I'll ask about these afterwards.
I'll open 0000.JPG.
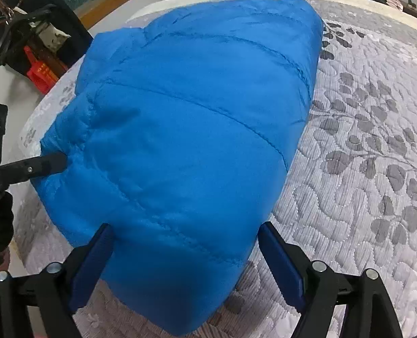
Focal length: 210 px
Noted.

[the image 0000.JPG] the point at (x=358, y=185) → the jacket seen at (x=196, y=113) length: 154 millimeters
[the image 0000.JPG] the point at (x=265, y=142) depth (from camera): 121 millimeters
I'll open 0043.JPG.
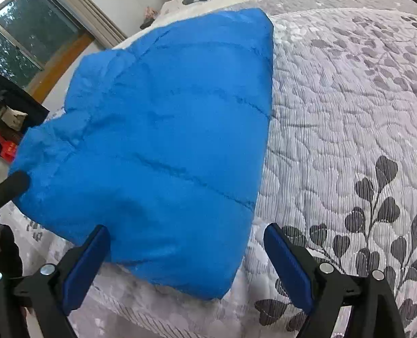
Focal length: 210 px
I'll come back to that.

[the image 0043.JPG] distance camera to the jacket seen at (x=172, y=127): 128 millimeters
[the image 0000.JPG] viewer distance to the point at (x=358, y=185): 151 millimeters
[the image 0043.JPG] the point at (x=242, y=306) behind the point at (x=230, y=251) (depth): 24 millimeters
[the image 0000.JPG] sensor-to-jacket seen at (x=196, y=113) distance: 119 millimeters
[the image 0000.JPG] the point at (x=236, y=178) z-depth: 112 millimeters
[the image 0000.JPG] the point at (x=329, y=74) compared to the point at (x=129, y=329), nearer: the point at (x=129, y=329)
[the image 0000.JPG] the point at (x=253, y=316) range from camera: 130 millimeters
